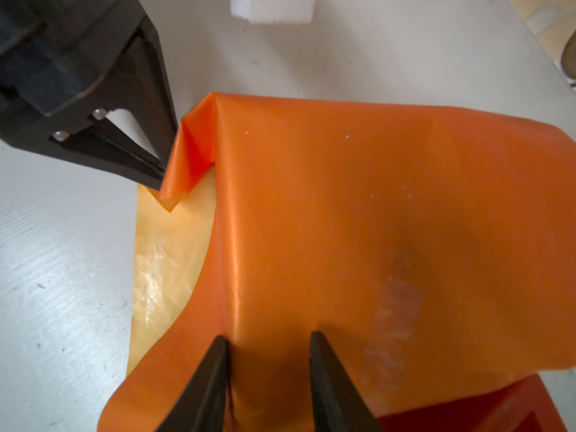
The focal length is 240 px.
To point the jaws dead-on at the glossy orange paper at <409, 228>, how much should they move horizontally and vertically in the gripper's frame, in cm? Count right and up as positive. (+6.7, +3.0)
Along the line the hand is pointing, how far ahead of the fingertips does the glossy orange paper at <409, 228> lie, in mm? 34
